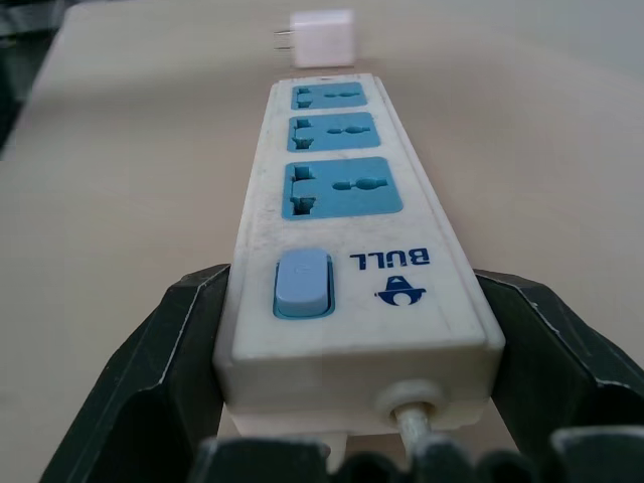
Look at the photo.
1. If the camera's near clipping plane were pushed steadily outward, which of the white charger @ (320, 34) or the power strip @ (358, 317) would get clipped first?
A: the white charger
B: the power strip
B
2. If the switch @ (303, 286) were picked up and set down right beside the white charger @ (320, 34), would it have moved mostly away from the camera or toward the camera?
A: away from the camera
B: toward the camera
A
